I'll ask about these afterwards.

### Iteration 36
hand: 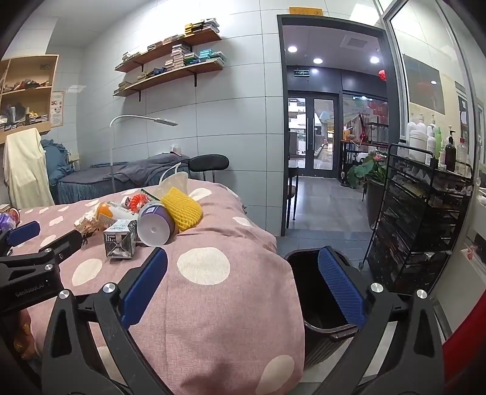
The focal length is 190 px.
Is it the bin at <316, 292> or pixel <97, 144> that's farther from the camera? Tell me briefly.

Pixel <97, 144>, I'd say.

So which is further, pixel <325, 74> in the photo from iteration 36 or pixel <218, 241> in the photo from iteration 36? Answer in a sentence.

Pixel <325, 74> in the photo from iteration 36 is deeper.

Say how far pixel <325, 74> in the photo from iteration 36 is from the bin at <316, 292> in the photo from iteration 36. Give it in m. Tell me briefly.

4.62m


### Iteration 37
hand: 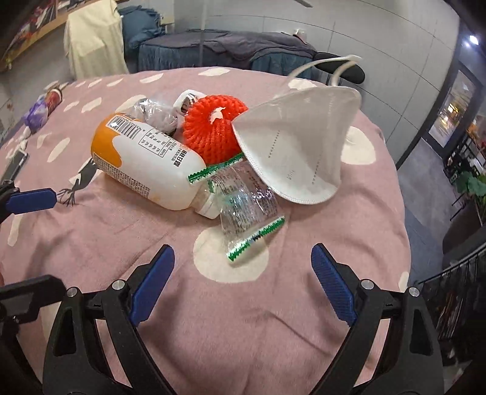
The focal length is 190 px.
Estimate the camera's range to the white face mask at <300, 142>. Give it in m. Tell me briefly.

About 0.16m.

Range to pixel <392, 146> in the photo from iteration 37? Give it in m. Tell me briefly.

Close to 0.87m.

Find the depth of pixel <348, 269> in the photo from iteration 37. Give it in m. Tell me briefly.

Close to 0.08m.

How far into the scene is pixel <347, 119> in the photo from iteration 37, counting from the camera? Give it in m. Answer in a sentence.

Its depth is about 0.13m.

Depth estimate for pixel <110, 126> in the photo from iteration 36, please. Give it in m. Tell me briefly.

Approximately 0.79m.

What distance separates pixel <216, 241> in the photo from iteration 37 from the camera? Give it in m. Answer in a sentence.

Pixel <216, 241> in the photo from iteration 37 sits about 0.16m away.

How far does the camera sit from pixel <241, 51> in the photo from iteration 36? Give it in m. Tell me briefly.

Maybe 1.19m.

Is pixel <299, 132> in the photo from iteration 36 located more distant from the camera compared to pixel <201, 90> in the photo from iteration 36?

Yes

